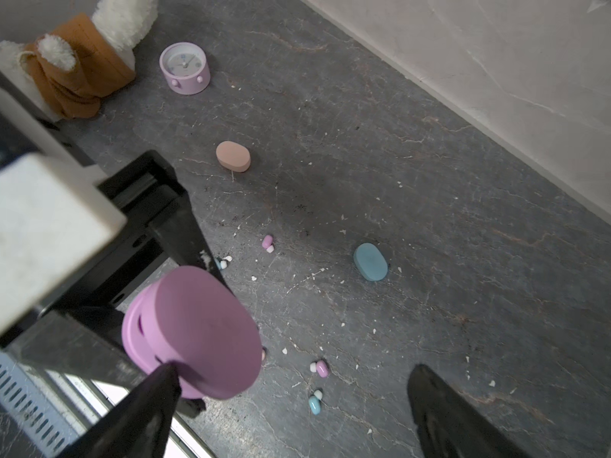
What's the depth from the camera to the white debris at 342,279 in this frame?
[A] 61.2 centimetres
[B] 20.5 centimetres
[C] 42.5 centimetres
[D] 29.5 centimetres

[C] 42.5 centimetres

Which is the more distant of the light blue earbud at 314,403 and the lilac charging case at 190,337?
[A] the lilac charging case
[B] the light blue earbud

[B] the light blue earbud

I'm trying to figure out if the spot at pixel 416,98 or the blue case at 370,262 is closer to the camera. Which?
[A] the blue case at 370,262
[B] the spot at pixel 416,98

[A] the blue case at 370,262

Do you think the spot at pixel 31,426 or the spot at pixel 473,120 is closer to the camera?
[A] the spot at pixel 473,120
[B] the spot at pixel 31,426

[B] the spot at pixel 31,426

